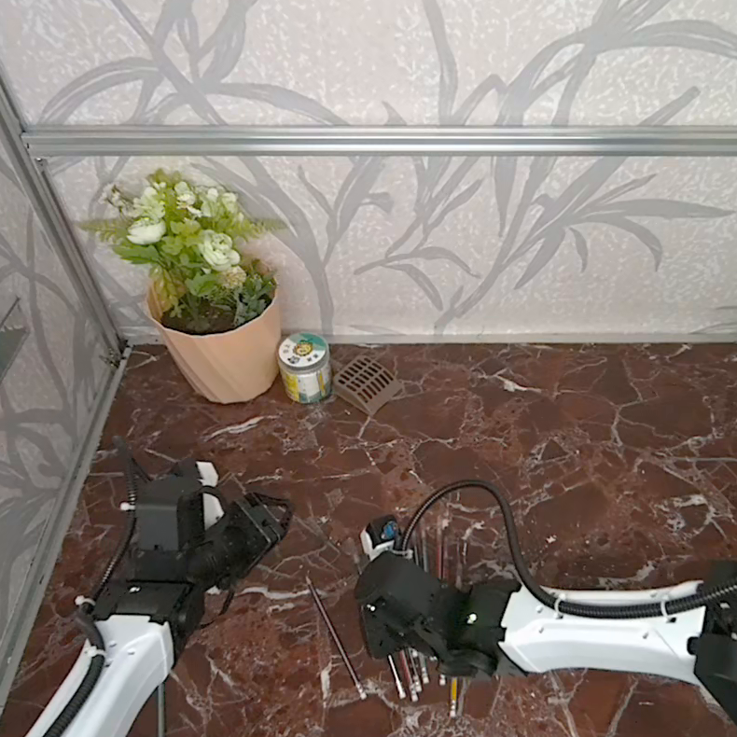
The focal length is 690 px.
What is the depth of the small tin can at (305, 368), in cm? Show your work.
Edges: (302, 331), (308, 404)
True size ≈ 11.9 cm
Size in pixels = √((308 - 302)² + (404 - 331)²) = 73 px
Depth = focal length × true size / size in pixels = 690 × 11.9 / 73 = 112.5 cm
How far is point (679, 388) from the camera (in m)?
1.170
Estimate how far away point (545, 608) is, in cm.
58.0
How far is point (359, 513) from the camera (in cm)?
101.8
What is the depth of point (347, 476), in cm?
105.6
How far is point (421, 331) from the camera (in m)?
1.266
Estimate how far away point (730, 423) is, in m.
1.118
